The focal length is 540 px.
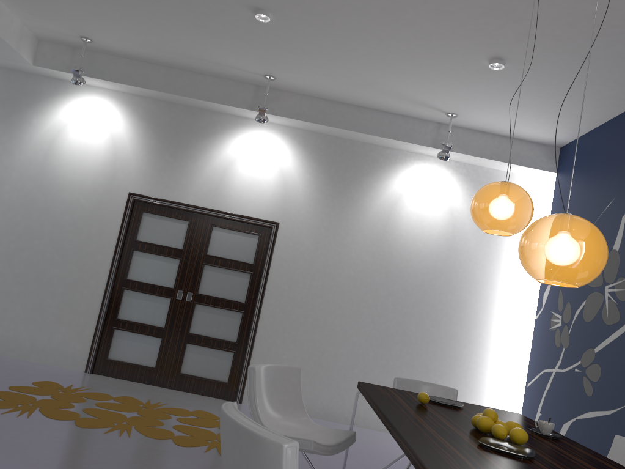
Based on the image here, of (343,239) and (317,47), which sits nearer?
(317,47)

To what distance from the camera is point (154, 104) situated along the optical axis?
6354mm

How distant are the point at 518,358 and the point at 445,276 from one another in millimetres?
1232

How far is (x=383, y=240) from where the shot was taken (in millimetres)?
6258

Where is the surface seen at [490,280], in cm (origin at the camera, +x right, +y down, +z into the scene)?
(206, 53, 625)

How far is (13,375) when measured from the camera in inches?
205

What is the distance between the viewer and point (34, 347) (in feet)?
19.6

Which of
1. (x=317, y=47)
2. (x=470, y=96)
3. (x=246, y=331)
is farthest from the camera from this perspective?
(x=246, y=331)

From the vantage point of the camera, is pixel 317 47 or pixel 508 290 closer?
pixel 317 47

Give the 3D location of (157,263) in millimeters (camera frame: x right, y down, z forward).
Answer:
(-1761, 334, 6175)

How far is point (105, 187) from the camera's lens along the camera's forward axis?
20.4 ft

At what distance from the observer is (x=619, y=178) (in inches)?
190

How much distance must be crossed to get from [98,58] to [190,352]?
3458mm

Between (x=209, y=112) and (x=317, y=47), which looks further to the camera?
(x=209, y=112)

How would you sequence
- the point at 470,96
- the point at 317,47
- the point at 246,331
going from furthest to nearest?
the point at 246,331, the point at 470,96, the point at 317,47

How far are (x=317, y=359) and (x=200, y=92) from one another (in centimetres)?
327

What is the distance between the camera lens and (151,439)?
4088 millimetres

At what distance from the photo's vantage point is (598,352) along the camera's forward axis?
4.60 metres

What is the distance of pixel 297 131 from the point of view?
6.38 m

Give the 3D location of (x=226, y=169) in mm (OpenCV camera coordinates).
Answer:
(-993, -752, 6292)

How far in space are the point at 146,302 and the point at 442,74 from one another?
3.96 metres

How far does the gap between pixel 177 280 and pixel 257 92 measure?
7.56 ft

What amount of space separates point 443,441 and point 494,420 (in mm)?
556
